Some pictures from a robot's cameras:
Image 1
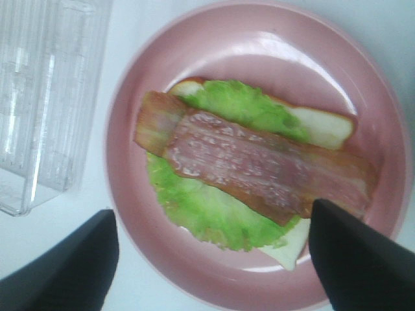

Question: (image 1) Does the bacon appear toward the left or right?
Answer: right

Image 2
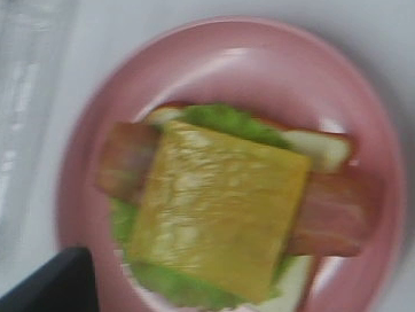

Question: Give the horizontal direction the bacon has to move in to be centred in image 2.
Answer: right

